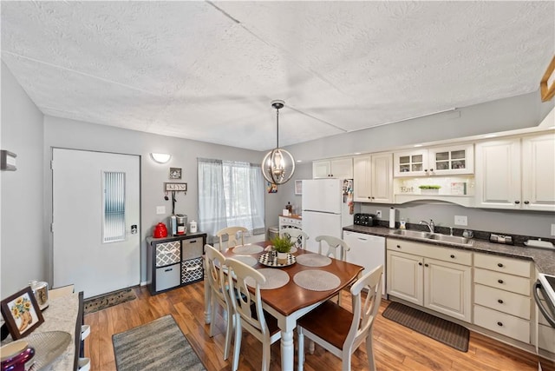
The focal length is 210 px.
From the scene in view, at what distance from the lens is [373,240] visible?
2.89 m

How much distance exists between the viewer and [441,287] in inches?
92.7

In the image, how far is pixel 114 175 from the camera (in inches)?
118

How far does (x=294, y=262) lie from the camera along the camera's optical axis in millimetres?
2143

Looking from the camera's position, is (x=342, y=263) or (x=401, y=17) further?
(x=342, y=263)

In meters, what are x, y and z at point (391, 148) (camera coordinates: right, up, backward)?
(1.60, 0.52, -2.89)

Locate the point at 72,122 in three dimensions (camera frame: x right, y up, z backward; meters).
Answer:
(-2.69, 0.82, -2.70)

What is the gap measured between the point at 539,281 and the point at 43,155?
499 centimetres

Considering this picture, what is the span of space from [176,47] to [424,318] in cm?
359

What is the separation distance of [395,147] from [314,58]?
6.44 feet

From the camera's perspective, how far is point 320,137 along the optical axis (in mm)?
3846

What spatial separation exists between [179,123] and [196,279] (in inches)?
97.9

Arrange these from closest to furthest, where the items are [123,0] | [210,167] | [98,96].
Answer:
[123,0]
[98,96]
[210,167]

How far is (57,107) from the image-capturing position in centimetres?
231

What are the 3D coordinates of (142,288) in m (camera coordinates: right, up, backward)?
(-2.08, -1.58, -3.17)

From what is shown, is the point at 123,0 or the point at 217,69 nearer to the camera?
the point at 123,0

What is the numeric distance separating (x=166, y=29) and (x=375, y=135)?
289 cm

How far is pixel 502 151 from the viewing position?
7.23 ft

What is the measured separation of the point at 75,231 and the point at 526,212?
5.38m

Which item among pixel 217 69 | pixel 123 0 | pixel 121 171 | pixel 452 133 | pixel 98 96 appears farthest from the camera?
pixel 121 171

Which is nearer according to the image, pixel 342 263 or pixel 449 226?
pixel 342 263

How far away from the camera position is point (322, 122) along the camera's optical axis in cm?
293

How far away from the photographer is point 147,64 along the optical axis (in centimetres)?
154
